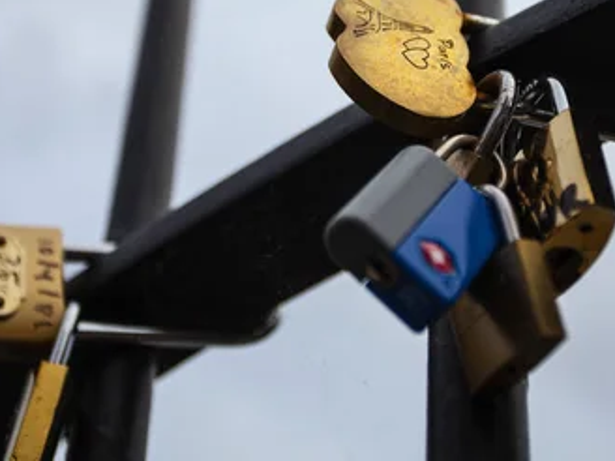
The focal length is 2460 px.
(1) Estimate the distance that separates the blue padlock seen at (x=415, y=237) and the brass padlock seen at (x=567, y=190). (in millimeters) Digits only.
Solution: 61
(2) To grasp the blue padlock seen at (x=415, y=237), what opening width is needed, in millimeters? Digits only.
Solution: 40
